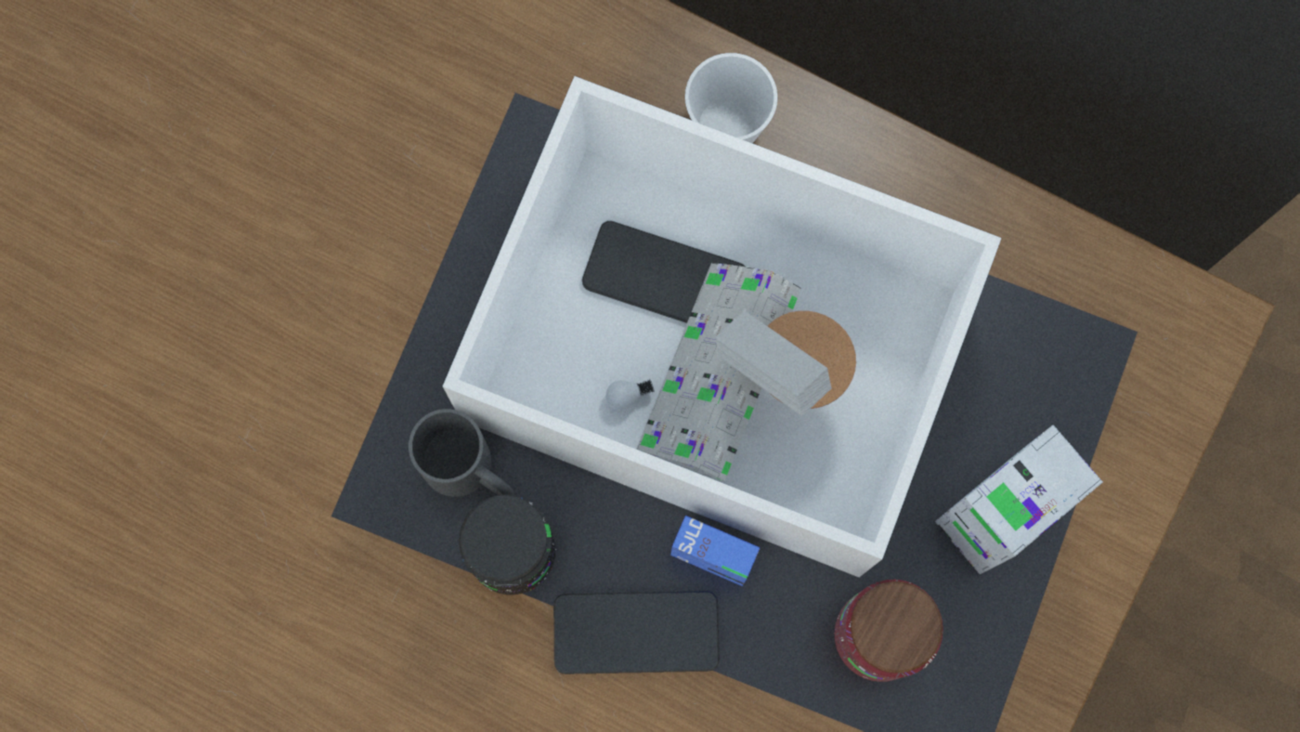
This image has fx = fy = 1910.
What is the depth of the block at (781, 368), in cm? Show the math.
Real span ≈ 10.6 cm
Opposite edges: (725, 328), (821, 397)
Span in pixels = √((821 − 725)² + (397 − 328)²) = 118 px
Distance from the camera = focal length × real span ÷ span in pixels = 1910 × 10.6 ÷ 118 = 171.6 cm
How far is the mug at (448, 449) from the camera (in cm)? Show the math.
Real span ≈ 8.1 cm
Opposite edges: (428, 413), (471, 491)
Span in pixels = √((471 − 428)² + (491 − 413)²) = 89 px
Distance from the camera = focal length × real span ÷ span in pixels = 1910 × 8.1 ÷ 89 = 173.8 cm
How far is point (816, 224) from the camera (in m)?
1.79
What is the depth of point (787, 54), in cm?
241.7
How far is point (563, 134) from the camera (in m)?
1.68
